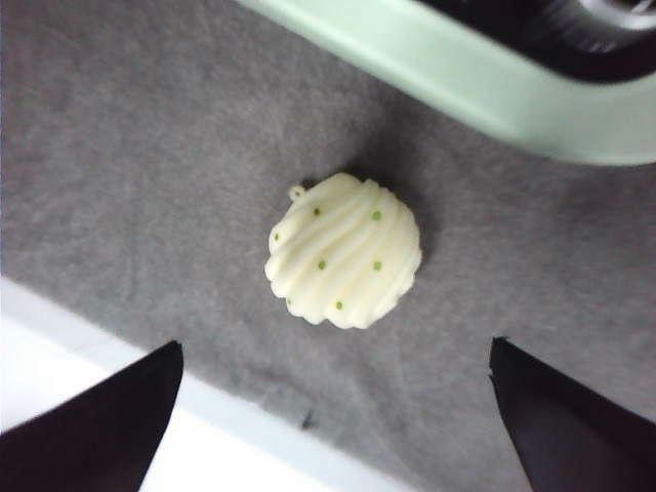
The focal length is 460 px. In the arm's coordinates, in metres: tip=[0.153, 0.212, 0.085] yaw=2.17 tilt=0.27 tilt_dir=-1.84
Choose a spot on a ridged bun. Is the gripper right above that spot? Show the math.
Ridged bun: at (345, 249)
Going straight down, the gripper lands at: (357, 313)
Offset right in the picture ≈ -0.004 m
Offset up in the picture ≈ 0.022 m
Picture right, in the arm's axes = (cos(yaw), sin(yaw)) = (cos(2.17), sin(2.17)) = (-0.564, 0.826)
Picture up, in the arm's axes = (-sin(yaw), cos(yaw)) = (-0.826, -0.564)
Move = offset right × picture right + offset up × picture up = -0.004 × (-0.564, 0.826) + 0.022 × (-0.826, -0.564) = (-0.016, -0.016) m
Goal = tip + move = (0.153, 0.212) + (-0.016, -0.016) = (0.137, 0.196) m
Distance to move = √((-0.016)² + (-0.016)²) = 0.023 m
Lined up (within 0.02 m)? 0.023 ≥ 0.02, so no
